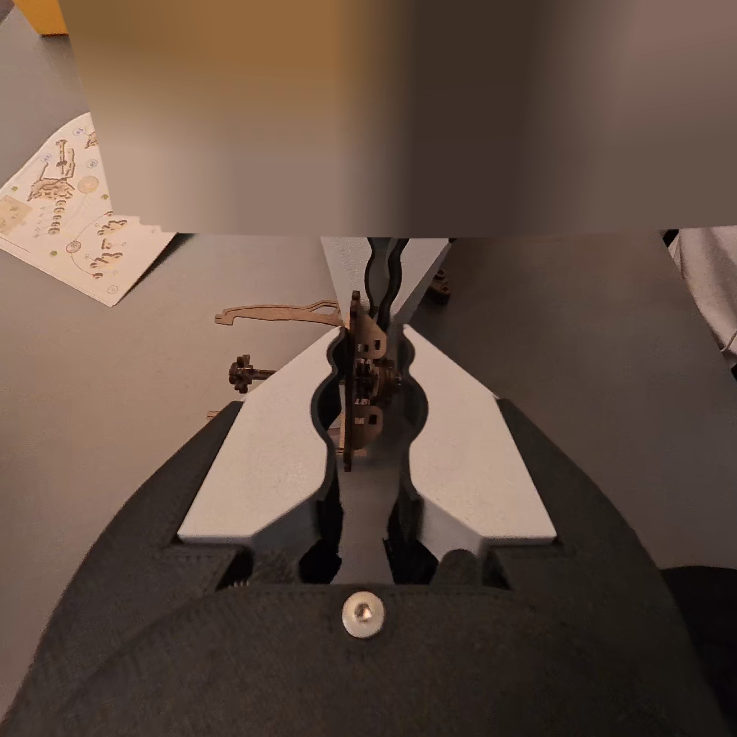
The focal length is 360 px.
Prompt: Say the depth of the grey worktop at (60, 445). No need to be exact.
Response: It's 20 cm away.

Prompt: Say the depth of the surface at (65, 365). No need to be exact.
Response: It's 22 cm away.

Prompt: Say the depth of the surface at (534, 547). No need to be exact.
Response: It's 6 cm away.

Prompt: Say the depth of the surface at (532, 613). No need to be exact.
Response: It's 5 cm away.

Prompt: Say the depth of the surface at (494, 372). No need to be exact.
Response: It's 22 cm away.

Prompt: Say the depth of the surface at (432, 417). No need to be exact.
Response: It's 9 cm away.

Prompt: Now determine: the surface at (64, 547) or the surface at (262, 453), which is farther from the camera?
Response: It's the surface at (64, 547).

